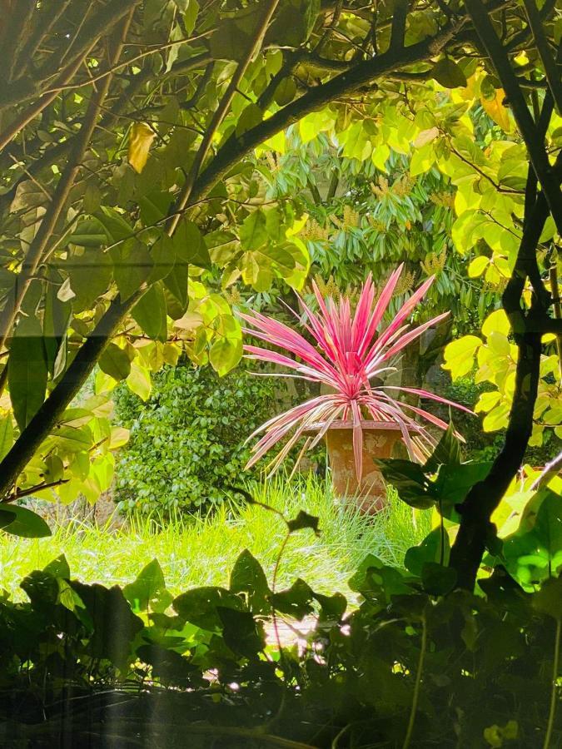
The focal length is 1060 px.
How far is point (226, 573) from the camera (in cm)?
486.9
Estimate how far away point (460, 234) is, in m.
4.935
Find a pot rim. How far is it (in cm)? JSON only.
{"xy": [364, 425], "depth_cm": 479.1}
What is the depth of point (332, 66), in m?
5.154
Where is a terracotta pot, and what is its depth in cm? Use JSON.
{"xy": [346, 463], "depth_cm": 476.8}
